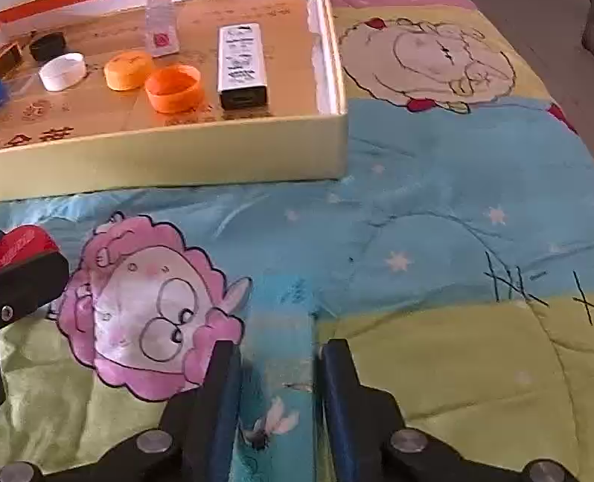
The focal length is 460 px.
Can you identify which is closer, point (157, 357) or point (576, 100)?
point (157, 357)

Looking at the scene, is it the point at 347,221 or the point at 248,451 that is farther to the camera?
the point at 347,221

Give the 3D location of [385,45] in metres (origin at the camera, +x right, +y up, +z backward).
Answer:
(0.057, 0.125, -0.270)

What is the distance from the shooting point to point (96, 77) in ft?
0.853

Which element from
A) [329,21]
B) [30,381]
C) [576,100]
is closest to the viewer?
[30,381]

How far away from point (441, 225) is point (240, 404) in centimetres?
10.8

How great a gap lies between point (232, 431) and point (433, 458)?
0.146 feet

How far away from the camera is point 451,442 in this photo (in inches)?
4.87

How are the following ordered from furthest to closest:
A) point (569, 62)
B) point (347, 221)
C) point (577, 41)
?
1. point (577, 41)
2. point (569, 62)
3. point (347, 221)

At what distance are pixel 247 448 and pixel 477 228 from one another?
0.406 feet

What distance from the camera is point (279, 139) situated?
17.7cm

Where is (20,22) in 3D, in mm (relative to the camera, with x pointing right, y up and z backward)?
(-255, 202, -331)

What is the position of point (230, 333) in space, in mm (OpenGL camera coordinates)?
(-22, -31, -152)

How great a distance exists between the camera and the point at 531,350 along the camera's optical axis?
13.9 centimetres

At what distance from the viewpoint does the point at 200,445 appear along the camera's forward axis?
7.9 cm

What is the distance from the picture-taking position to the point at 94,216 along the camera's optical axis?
18.7cm

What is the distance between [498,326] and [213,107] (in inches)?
6.86

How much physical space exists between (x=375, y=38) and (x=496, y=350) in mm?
218

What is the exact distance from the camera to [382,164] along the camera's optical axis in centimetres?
19.9

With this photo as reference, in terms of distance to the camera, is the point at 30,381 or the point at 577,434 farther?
the point at 30,381

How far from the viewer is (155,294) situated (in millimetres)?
162

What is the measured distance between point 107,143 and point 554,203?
194 millimetres

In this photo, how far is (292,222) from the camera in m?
0.180
